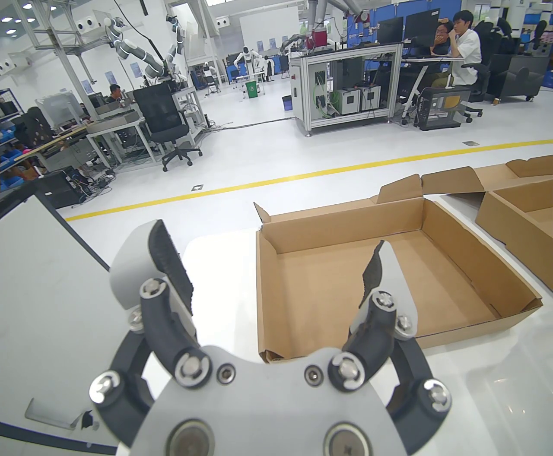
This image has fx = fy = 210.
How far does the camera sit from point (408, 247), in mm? Looks like 369 millimeters.
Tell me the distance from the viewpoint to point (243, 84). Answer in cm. Around 599.1 centimeters.
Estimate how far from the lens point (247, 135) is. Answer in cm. Close to 338.0 centimeters.
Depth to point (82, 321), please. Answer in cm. About 44.9 centimeters.
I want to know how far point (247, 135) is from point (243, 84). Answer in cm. It's about 382.9 centimeters.
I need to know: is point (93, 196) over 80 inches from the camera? Yep
